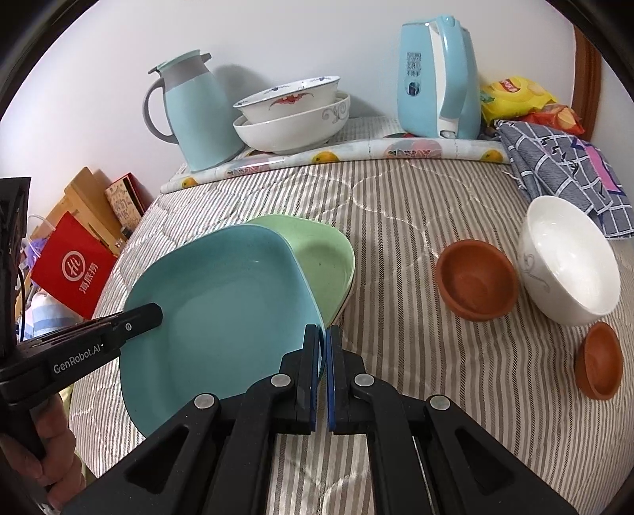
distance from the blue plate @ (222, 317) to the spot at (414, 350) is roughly 14 cm
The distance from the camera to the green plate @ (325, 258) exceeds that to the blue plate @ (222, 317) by 5 cm.
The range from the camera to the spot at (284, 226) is 22 cm.
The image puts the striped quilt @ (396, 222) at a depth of 24 cm.
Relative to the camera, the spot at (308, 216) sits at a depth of 27 cm.
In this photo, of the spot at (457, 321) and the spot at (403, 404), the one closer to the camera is the spot at (403, 404).
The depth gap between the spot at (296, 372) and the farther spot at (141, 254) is 23 cm.
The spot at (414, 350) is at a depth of 17 cm.
